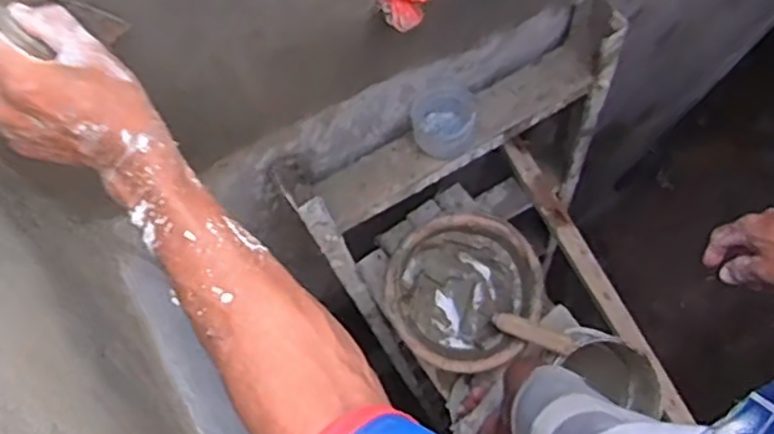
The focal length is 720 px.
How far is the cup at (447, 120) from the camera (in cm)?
100.8
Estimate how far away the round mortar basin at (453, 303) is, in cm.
120.4
